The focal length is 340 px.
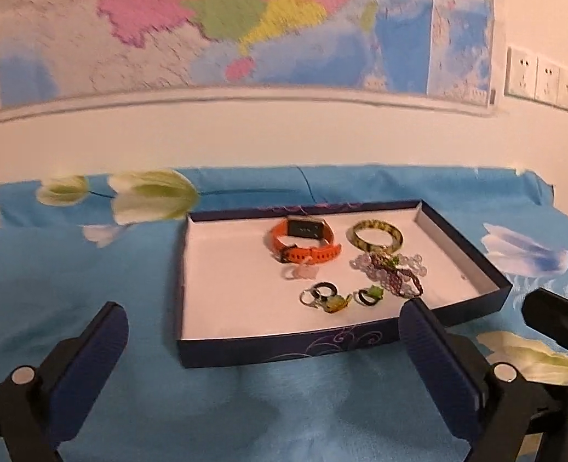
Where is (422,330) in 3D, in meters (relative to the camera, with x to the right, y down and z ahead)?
(0.043, 0.032, 0.097)

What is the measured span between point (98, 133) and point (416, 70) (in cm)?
45.9

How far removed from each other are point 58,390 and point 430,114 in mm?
537

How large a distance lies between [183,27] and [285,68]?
0.14 m

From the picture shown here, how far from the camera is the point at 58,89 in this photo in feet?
1.14

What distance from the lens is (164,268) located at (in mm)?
317

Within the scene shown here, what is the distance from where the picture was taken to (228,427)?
186 mm

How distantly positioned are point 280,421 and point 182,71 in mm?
391

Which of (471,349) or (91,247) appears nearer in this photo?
(471,349)

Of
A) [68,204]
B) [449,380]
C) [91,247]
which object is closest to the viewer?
[449,380]

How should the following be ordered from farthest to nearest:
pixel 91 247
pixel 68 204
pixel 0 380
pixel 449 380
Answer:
pixel 68 204 → pixel 91 247 → pixel 0 380 → pixel 449 380

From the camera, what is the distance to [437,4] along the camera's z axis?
377 millimetres

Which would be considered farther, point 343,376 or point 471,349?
point 343,376

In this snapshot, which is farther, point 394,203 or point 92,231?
point 394,203

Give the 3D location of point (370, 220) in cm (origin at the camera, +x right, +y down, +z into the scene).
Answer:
(10.6, -1.2, 40.6)

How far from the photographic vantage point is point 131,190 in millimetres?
415

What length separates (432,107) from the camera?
459 millimetres

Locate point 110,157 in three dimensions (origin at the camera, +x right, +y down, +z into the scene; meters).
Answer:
(-0.237, -0.098, 0.410)

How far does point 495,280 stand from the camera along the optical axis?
0.29m

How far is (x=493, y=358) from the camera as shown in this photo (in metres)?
0.23

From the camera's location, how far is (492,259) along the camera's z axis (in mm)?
352

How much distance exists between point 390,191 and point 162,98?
1.135 feet

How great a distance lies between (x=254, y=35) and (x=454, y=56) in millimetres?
309
